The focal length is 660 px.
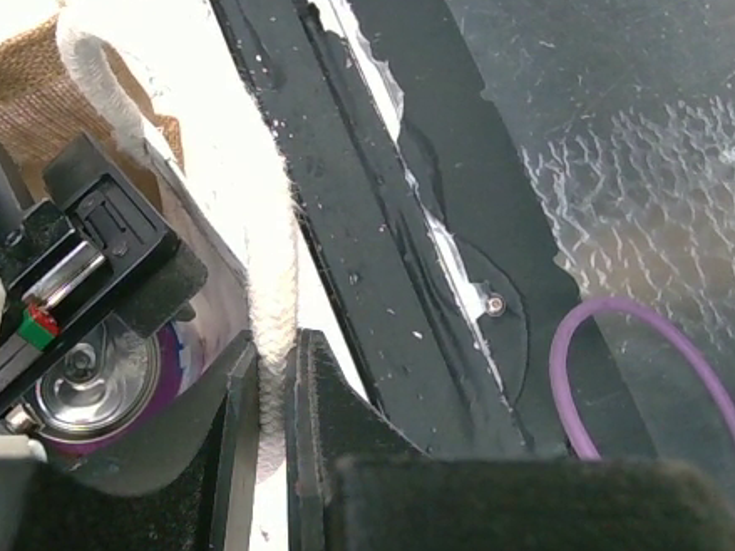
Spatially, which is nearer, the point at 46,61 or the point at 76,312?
the point at 76,312

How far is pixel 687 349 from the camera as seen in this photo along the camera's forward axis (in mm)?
364

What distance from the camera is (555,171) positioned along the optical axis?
1.228 ft

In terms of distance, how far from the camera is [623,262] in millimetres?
371

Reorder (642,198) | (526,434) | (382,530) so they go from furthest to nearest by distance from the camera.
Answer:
(642,198)
(526,434)
(382,530)

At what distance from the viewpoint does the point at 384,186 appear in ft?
1.193

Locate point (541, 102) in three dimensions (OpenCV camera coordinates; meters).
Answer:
(0.098, -0.098, 0.380)

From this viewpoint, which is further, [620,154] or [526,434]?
[620,154]

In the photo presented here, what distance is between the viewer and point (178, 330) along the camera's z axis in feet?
0.772

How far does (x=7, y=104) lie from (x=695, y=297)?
35.0cm

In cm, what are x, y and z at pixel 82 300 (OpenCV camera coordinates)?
(-6.4, 0.6, 14.3)

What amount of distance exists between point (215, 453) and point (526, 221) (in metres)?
0.308

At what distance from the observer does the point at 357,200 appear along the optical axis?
0.361 m

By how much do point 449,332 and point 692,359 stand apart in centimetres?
12.9

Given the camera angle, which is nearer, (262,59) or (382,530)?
(382,530)

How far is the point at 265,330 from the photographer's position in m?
0.127

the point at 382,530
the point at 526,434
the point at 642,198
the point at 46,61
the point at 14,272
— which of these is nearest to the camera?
the point at 382,530

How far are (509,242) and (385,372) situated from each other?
9.8cm

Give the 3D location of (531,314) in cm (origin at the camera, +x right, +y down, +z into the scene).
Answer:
(8.7, 2.0, 36.0)

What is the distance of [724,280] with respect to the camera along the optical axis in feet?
1.236

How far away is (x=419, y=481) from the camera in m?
0.034

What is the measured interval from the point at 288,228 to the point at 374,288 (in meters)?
0.234

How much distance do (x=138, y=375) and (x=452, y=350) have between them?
0.182 m
